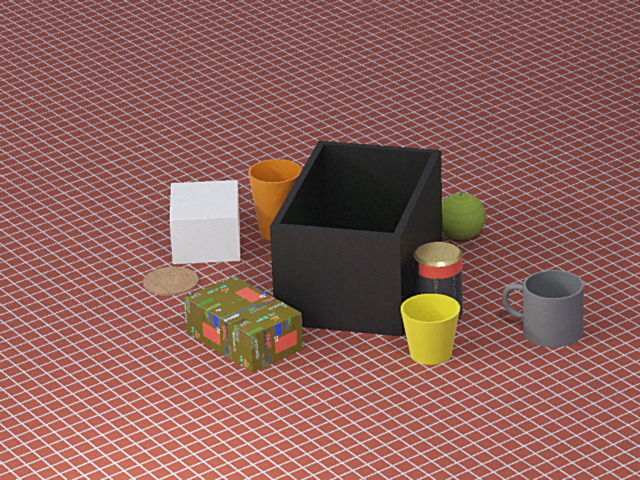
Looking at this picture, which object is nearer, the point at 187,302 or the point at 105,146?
the point at 187,302

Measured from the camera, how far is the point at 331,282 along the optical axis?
154.46 inches

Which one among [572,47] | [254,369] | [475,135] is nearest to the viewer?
[254,369]

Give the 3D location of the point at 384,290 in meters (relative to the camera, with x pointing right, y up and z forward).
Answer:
(0.097, -0.076, 3.907)

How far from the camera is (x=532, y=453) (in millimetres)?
3638

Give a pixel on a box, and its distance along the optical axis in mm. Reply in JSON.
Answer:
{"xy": [205, 222], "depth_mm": 4134}

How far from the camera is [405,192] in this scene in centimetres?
415.2

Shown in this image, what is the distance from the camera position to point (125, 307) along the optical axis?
13.283ft

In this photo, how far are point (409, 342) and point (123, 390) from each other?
42.9 centimetres

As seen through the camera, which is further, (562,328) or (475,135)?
(475,135)

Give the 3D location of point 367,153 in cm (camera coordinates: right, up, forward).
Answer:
(7.5, 13.8, 413.6)

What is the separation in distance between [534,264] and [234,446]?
687mm

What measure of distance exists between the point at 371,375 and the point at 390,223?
41.4cm

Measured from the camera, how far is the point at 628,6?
502.6 cm

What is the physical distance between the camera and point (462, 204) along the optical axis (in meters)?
4.17

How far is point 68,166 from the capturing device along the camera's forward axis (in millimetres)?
4496

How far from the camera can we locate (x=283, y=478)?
3.60 metres

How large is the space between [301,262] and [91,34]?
123.3 centimetres
